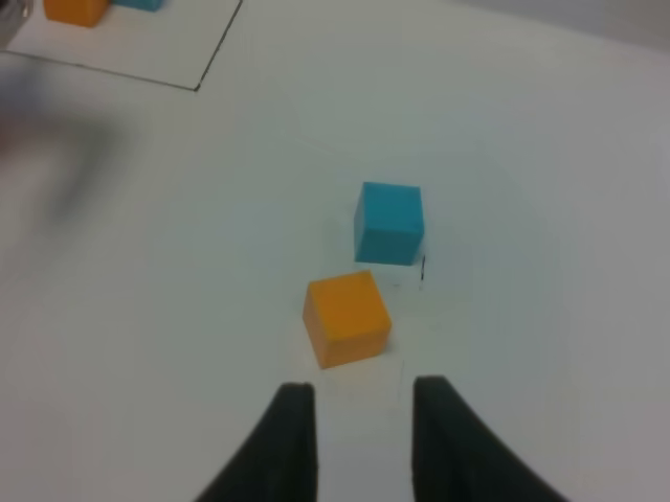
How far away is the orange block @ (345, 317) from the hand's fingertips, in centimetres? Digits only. 24.8
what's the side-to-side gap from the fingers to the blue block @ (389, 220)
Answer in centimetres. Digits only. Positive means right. 3.4
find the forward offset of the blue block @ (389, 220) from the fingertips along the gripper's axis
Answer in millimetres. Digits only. 294
